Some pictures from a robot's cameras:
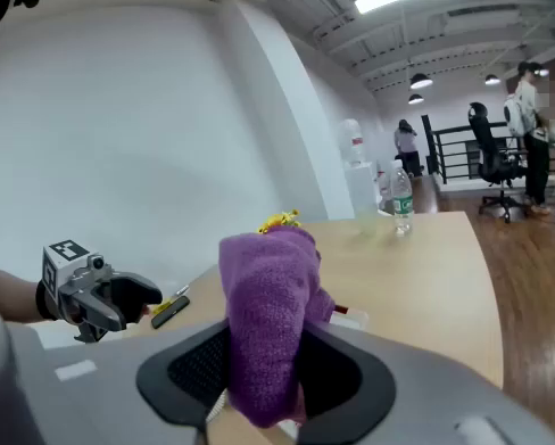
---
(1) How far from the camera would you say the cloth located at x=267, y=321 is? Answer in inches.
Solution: 3.0 in.
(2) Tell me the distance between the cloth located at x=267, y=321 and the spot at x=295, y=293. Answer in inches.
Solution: 0.9 in.
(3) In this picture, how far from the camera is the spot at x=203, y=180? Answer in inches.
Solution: 34.2 in.
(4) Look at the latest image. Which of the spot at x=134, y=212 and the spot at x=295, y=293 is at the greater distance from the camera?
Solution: The spot at x=134, y=212.
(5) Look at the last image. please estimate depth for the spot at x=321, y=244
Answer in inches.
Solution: 25.6 in.
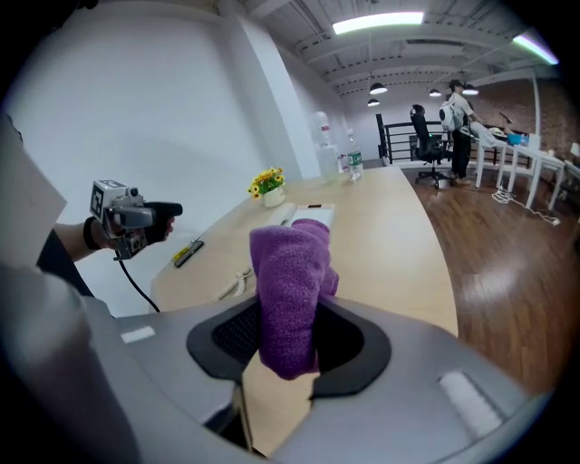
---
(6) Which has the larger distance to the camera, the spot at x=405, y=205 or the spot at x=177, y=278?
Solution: The spot at x=177, y=278.
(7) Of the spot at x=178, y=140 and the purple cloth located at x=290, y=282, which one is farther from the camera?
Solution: The spot at x=178, y=140.
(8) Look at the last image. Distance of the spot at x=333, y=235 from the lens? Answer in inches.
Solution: 13.5 in.
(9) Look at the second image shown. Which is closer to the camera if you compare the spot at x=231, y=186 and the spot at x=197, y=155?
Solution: The spot at x=197, y=155.
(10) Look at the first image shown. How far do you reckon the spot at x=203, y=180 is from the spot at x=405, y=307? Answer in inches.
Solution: 38.1 in.
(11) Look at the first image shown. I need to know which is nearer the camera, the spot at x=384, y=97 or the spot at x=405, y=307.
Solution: The spot at x=405, y=307.
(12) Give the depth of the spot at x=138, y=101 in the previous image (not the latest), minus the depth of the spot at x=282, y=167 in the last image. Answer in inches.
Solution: -25.4 in.
